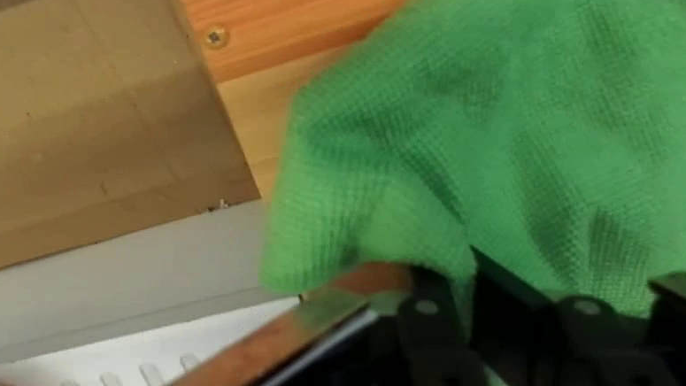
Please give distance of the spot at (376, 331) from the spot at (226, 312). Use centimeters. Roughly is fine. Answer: 16 centimeters.
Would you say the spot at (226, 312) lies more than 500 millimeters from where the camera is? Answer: No.
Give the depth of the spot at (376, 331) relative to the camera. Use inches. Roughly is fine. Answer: 5 inches.
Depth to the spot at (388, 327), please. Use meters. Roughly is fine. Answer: 0.13 meters.
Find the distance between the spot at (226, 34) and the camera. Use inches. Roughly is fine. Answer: 8 inches.
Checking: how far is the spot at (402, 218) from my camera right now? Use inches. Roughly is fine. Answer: 6 inches.
